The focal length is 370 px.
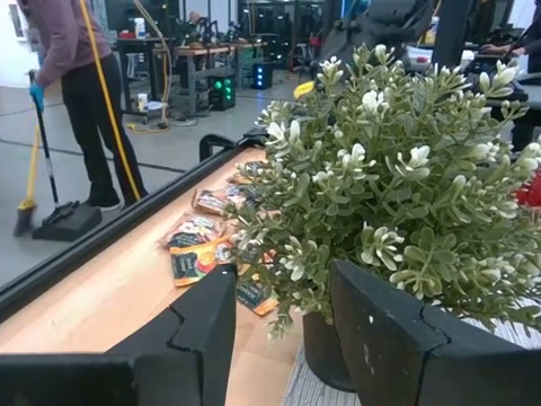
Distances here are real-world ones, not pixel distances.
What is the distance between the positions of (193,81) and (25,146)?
1794mm

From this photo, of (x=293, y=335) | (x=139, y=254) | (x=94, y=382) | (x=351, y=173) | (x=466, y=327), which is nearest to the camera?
(x=94, y=382)

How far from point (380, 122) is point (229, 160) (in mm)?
541

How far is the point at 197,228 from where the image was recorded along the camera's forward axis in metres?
0.455

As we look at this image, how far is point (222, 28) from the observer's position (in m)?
4.828

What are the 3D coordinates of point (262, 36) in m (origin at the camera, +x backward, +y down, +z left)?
(-4.978, -2.263, 0.122)

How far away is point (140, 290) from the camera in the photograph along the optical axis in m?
0.364

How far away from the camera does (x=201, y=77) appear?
13.735 ft

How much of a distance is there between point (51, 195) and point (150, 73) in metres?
1.869

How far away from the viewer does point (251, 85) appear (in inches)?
201.54

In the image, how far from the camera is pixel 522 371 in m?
0.041

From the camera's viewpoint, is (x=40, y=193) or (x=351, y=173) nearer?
(x=351, y=173)

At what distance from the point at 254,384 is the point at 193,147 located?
10.453 ft

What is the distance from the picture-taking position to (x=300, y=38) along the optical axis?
5.108 metres

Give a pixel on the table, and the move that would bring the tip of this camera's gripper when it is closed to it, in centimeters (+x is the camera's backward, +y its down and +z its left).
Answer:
(135,301), offset (-23.9, 7.7, 13.5)

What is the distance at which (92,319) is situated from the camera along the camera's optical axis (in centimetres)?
32.8

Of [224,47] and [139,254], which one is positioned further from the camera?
[224,47]

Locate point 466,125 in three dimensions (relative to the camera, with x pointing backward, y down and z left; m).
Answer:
(-0.172, -0.035, -0.089)
